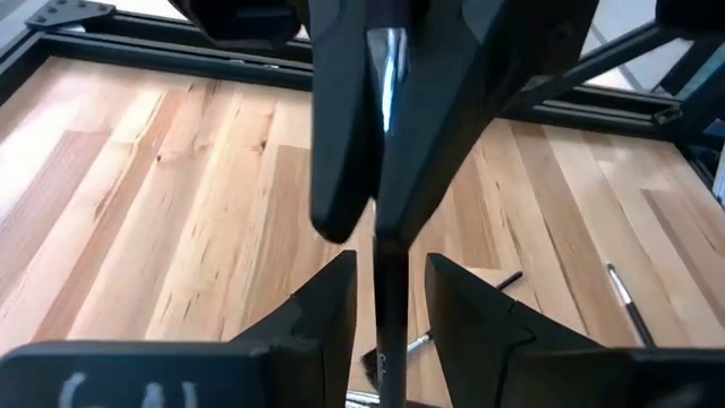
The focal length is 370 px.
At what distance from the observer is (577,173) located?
388mm

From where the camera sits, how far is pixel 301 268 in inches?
10.69

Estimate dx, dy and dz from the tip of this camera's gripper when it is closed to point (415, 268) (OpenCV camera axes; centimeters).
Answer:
(2.9, 2.8, 17.8)

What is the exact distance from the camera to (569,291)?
0.297 metres

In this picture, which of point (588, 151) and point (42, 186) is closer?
point (42, 186)

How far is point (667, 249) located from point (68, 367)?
0.441 meters

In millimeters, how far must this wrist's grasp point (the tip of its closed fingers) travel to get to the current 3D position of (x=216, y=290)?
184

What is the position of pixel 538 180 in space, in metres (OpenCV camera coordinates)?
(0.176, -0.027, 0.372)

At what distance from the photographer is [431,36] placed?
0.207ft

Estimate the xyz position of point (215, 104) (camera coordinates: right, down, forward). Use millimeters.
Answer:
(-148, -101, 362)

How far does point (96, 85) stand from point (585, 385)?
0.439 metres

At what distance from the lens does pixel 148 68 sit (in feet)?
1.227

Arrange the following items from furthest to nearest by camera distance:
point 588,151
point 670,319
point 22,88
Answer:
1. point 588,151
2. point 22,88
3. point 670,319

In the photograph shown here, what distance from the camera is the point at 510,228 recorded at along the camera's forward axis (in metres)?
0.327

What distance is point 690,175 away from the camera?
41.8 centimetres

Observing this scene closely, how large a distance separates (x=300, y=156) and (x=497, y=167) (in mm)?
198

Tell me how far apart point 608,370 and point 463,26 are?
0.179 feet

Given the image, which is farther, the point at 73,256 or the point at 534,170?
the point at 534,170

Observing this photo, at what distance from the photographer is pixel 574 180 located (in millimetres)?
381

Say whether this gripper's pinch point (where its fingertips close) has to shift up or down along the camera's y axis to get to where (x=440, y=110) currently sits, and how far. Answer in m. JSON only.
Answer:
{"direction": "up", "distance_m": 0.035}

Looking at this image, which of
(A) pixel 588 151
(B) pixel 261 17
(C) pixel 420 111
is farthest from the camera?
(A) pixel 588 151

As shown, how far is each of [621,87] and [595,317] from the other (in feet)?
1.127

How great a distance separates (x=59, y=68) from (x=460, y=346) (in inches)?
17.73

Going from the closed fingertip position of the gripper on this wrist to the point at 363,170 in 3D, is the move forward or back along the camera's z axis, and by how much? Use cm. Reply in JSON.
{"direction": "back", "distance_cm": 4.4}

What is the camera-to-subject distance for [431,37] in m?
0.063

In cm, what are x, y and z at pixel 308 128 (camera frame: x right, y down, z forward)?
(-5.6, -7.7, 36.2)

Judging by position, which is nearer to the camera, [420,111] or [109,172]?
[420,111]
